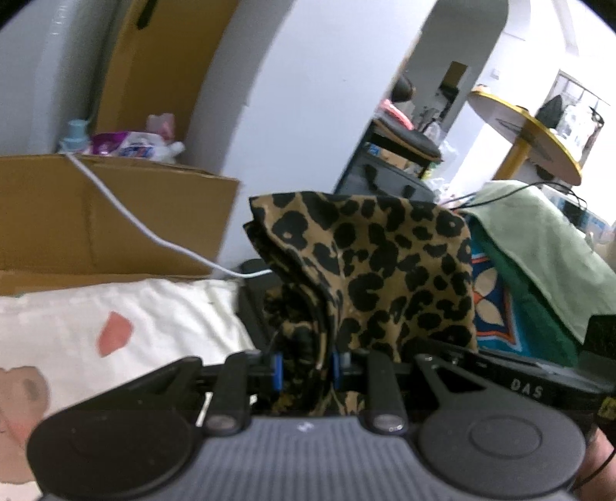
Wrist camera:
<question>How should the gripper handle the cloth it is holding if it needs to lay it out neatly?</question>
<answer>Keep a gentle grip near an edge, lower it slowly onto a clear flat surface, and release it once it lies smooth.</answer>
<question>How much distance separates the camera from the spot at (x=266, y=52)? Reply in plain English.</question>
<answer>About 0.299 metres.</answer>
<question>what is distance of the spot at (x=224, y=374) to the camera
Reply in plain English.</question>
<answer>Maybe 0.086 metres.</answer>
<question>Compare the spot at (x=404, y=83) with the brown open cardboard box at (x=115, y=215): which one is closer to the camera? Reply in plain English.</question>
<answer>The brown open cardboard box at (x=115, y=215).</answer>
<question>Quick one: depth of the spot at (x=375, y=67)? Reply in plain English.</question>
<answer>I'd say 0.349 metres.</answer>
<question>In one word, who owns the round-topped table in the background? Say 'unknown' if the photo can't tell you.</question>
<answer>Unknown</answer>
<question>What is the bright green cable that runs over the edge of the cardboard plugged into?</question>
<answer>The cable running over the cardboard's edge is white, not bright green, and what it's plugged into can't be seen clearly.</answer>
